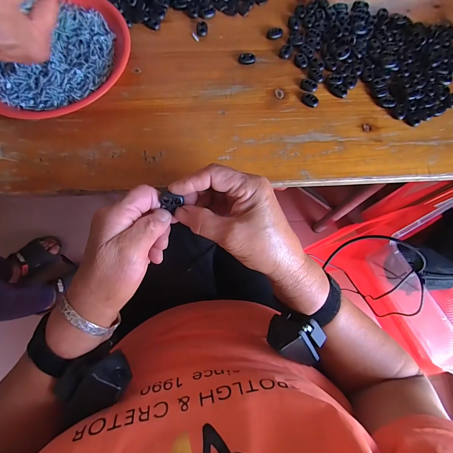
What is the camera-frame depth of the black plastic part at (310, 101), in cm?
35.1
